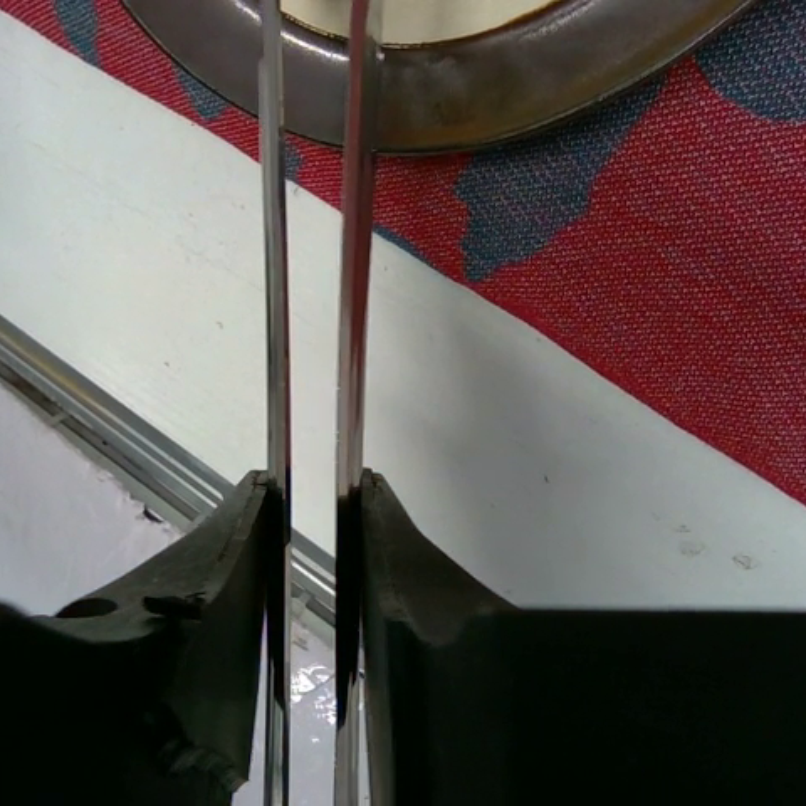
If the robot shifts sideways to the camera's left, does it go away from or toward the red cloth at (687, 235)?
Away from
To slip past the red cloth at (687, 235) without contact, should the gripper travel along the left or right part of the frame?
Left
